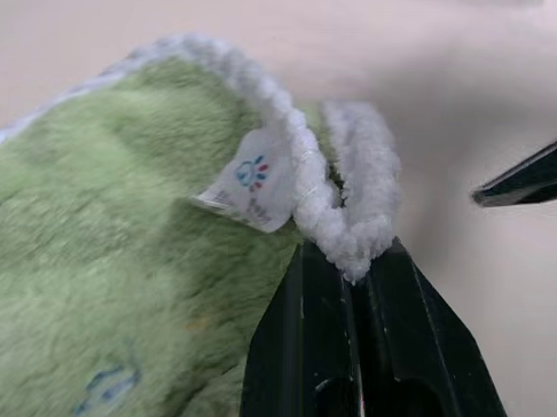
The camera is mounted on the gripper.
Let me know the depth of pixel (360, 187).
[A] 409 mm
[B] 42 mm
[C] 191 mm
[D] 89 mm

D

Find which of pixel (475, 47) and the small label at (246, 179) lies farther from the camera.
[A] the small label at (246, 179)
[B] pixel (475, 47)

B

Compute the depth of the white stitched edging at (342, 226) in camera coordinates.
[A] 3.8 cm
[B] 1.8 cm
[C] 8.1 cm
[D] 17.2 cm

C

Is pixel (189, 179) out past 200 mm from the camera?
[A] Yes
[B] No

B

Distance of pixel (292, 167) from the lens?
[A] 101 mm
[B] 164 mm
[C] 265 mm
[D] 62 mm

A

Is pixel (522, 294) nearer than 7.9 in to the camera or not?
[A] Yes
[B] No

A

